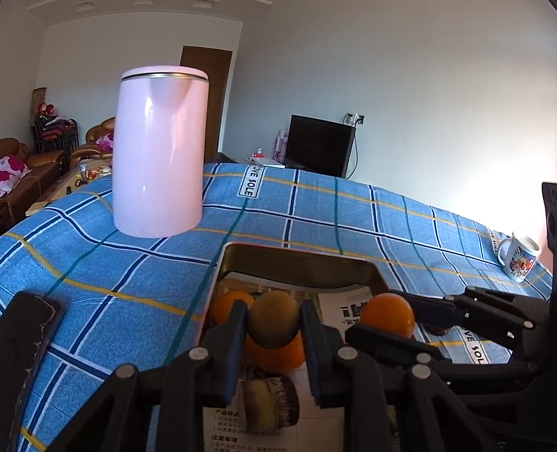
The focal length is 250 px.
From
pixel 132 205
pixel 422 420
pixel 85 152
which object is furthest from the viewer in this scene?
pixel 85 152

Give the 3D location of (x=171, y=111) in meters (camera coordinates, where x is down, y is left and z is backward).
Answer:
(-0.132, 0.119, -0.236)

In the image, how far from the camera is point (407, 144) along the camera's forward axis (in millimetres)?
1354

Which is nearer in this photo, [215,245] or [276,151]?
[215,245]

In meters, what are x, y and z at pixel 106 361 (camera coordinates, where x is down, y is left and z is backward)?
(0.093, 0.122, -0.122)

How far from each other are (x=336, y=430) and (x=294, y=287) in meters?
0.148

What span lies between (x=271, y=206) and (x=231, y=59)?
14.511 feet

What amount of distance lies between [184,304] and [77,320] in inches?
4.05

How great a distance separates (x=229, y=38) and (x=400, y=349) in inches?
189.29

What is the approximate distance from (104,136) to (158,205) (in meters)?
3.359

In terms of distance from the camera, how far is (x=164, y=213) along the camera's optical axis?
285 mm

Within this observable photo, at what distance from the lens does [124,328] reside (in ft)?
0.501

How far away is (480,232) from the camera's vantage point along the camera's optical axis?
0.457 metres

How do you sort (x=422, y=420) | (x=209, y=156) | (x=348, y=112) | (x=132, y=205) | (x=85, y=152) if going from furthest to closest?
(x=209, y=156) → (x=85, y=152) → (x=348, y=112) → (x=132, y=205) → (x=422, y=420)

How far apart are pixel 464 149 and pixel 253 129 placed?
2.699m

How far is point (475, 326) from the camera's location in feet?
0.364

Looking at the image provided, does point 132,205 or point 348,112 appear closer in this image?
point 132,205

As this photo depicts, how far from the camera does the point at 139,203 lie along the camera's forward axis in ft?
0.877

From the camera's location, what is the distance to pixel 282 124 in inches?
101.14

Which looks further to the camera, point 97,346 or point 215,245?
point 215,245

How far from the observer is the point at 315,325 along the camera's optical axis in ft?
0.307

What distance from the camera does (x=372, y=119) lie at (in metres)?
1.558

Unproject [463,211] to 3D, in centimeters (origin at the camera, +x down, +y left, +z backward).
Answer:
(-10.4, -103.1, -108.3)
